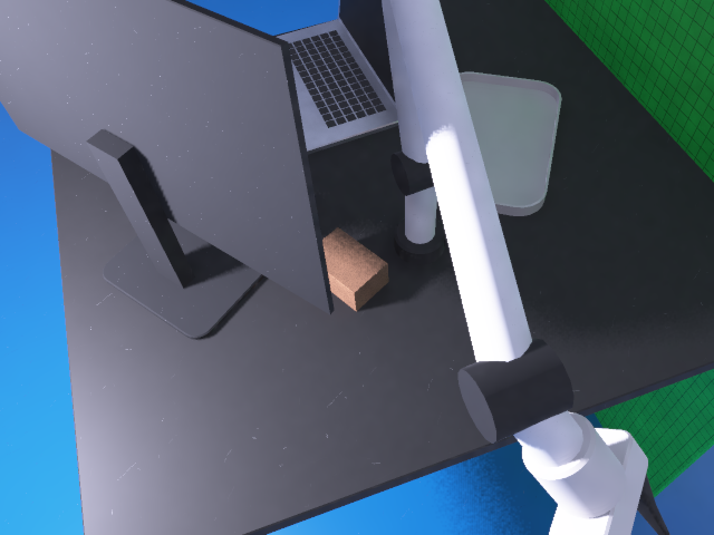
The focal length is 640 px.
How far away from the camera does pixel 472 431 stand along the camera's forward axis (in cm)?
81.1

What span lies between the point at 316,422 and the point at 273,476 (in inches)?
3.33

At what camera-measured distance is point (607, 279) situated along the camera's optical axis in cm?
93.0

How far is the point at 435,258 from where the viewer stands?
95.7cm

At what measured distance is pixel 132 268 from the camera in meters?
0.98

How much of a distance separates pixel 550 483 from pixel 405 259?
19.74 inches

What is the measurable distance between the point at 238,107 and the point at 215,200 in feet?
0.62

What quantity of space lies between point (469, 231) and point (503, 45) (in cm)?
87.5

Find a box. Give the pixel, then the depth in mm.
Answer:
[353,269], 908 mm

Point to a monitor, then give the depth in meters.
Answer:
(175,145), 0.676 meters

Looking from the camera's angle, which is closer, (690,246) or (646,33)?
(690,246)

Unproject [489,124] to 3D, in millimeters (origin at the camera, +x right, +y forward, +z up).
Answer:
(232, 1125, 251)

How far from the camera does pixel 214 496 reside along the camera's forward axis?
784 millimetres

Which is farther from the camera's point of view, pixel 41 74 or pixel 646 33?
pixel 646 33

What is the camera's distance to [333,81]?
1203mm

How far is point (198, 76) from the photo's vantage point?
54.9 cm

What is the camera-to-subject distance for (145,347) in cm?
91.1

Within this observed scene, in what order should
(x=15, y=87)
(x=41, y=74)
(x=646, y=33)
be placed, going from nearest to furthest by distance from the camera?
(x=41, y=74) < (x=15, y=87) < (x=646, y=33)

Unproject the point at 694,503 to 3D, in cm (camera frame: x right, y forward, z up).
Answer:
(82.2, 156.4, -57.5)
